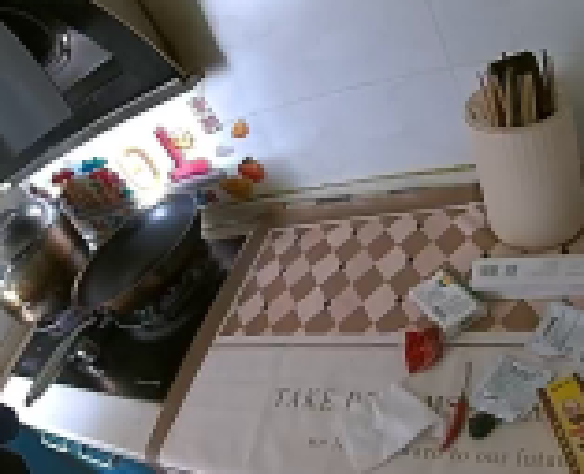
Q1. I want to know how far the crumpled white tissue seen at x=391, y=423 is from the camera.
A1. ~57.1 centimetres.

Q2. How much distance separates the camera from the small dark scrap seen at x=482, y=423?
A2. ~52.5 centimetres.

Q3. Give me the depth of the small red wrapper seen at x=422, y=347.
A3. ~63.2 centimetres.

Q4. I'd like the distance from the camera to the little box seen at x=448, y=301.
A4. ~66.4 centimetres.

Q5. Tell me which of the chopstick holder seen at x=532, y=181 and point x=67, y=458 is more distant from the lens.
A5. Point x=67, y=458.

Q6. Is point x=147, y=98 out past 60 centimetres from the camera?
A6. Yes.

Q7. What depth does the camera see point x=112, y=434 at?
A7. ~80.0 centimetres.

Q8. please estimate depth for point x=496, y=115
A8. ~58.8 centimetres.

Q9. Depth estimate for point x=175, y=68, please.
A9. ~79.6 centimetres.

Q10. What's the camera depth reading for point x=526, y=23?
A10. ~60.0 centimetres.

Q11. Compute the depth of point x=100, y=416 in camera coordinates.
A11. ~85.2 centimetres.

